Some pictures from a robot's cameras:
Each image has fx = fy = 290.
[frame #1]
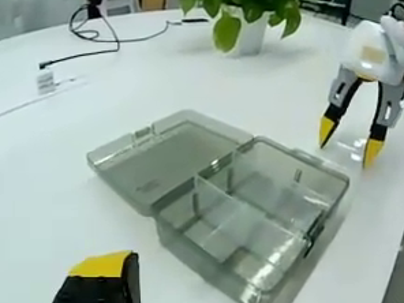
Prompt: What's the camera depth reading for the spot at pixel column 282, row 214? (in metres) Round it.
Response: The distance from the camera to the spot at pixel column 282, row 214 is 0.29 metres.

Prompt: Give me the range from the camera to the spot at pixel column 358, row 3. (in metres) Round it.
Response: Looking through the camera, the spot at pixel column 358, row 3 is about 4.62 metres away.

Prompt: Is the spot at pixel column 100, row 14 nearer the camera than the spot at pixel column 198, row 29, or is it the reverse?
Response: Of the spot at pixel column 100, row 14 and the spot at pixel column 198, row 29, the lower depth value goes to the spot at pixel column 198, row 29.

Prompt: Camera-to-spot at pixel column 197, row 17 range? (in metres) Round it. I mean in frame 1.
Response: The depth of the spot at pixel column 197, row 17 is 1.16 metres.

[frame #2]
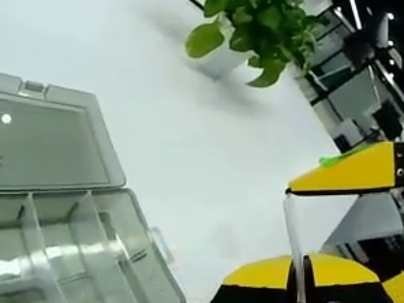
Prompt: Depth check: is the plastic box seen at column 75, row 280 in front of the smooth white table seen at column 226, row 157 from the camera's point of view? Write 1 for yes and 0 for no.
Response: 1

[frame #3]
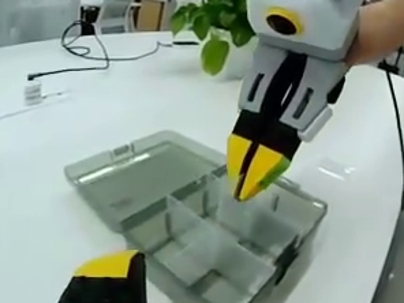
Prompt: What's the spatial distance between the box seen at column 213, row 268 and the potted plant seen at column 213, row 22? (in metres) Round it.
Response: Taking depth into account, the box seen at column 213, row 268 and the potted plant seen at column 213, row 22 are 0.60 metres apart.

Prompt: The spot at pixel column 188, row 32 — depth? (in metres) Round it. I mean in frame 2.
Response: Measured from the camera, the spot at pixel column 188, row 32 is 0.76 metres away.

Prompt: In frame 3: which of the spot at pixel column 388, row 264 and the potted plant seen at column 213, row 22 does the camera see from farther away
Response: Of the spot at pixel column 388, row 264 and the potted plant seen at column 213, row 22, the one with the larger depth is the potted plant seen at column 213, row 22.

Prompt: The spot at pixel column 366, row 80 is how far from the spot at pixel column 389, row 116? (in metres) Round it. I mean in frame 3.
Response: In the real scene, the spot at pixel column 389, row 116 and the spot at pixel column 366, row 80 are separated by 0.48 metres, point to point.

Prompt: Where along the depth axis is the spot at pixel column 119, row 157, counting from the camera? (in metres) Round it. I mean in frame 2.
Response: The camera sees the spot at pixel column 119, row 157 at a depth of 0.35 metres.

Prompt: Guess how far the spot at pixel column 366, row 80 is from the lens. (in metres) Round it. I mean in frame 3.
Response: The distance from the camera to the spot at pixel column 366, row 80 is 1.07 metres.

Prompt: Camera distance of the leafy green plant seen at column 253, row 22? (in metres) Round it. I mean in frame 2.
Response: The estimated depth of the leafy green plant seen at column 253, row 22 from the camera is 0.57 metres.

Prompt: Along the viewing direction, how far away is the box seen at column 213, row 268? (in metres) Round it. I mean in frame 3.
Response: The camera is separated from the box seen at column 213, row 268 by 0.25 metres.

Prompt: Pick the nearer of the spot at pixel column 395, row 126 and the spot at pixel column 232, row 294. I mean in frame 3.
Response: Looking at the spot at pixel column 395, row 126 and the spot at pixel column 232, row 294, the camera sits closer to the spot at pixel column 232, row 294.

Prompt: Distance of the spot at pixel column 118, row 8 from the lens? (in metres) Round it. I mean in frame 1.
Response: From the lens, the spot at pixel column 118, row 8 is about 2.68 metres away.

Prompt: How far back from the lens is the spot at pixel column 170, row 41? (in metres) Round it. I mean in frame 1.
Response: Along the camera's viewing axis, the spot at pixel column 170, row 41 is 0.80 metres out.

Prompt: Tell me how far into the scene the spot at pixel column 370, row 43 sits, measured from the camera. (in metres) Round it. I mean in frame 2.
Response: The image puts the spot at pixel column 370, row 43 at a depth of 1.68 metres.

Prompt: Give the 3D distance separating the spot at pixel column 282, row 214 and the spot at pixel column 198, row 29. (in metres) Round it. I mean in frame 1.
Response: Taking depth into account, the spot at pixel column 282, row 214 and the spot at pixel column 198, row 29 are 0.85 metres apart.

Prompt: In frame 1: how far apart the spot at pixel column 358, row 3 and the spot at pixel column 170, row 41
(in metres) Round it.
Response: The distance from the spot at pixel column 358, row 3 to the spot at pixel column 170, row 41 is 5.62 metres.

